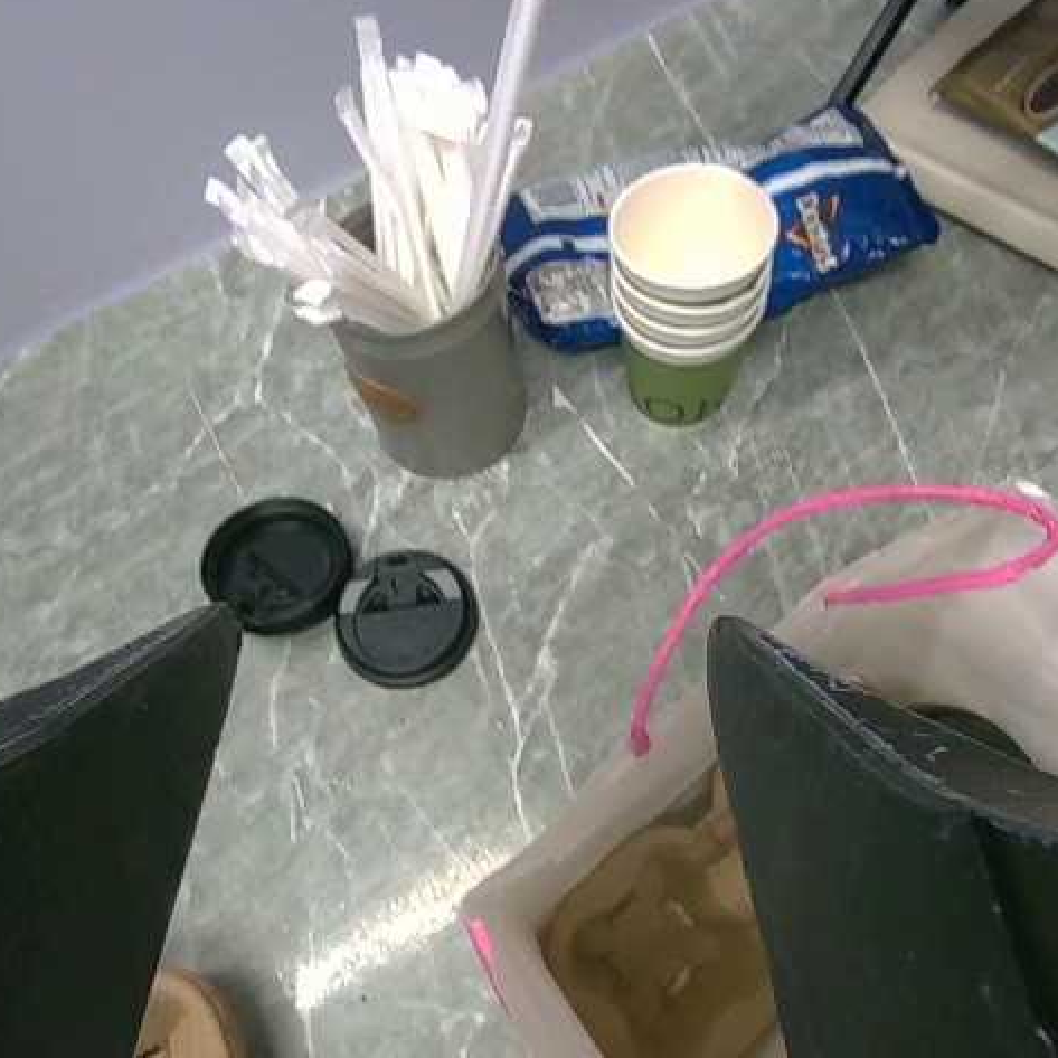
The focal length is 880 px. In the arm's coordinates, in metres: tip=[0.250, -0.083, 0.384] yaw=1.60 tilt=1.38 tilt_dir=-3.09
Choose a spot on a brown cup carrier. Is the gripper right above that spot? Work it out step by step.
Brown cup carrier: pixel (685, 947)
Where the gripper would land: (567, 883)
Error right in the picture ~ 0.058 m
Error up in the picture ~ -0.033 m
Picture right, in the arm's axes = (cos(yaw), sin(yaw)) = (cos(1.60), sin(1.60)) = (-0.029, 1.000)
Picture up, in the arm's axes = (-sin(yaw), cos(yaw)) = (-1.000, -0.029)
Move = error right * picture right + error up * picture up = 0.058 * (-0.029, 1.000) + (-0.033) * (-1.000, -0.029) = (0.031, 0.059) m
New position = tip + move = (0.250, -0.083) + (0.031, 0.059) = (0.281, -0.024) m
Length of the move = sqrt(0.031**2 + 0.059**2) = 0.067 m
Lined up (within 0.02 m)? 0.067 >= 0.02, so no
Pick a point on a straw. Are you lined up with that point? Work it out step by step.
Straw: pixel (504, 137)
Where the gripper would land: (567, 883)
Error right in the picture ~ -0.015 m
Error up in the picture ~ 0.318 m
Picture right, in the arm's axes = (cos(yaw), sin(yaw)) = (cos(1.60), sin(1.60)) = (-0.029, 1.000)
Picture up, in the arm's axes = (-sin(yaw), cos(yaw)) = (-1.000, -0.029)
Move = error right * picture right + error up * picture up = -0.015 * (-0.029, 1.000) + 0.318 * (-1.000, -0.029) = (-0.318, -0.024) m
New position = tip + move = (0.250, -0.083) + (-0.318, -0.024) = (-0.068, -0.107) m
Length of the move = sqrt((-0.318)**2 + (-0.024)**2) = 0.319 m
Lined up (within 0.02 m)? 0.319 >= 0.02, so no
